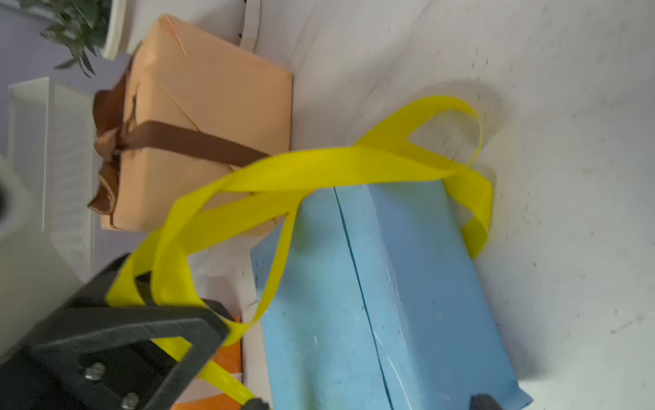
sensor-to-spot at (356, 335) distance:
16.7 cm.
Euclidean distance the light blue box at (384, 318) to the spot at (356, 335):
2.1 cm.
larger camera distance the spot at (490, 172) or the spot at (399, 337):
The spot at (490, 172).
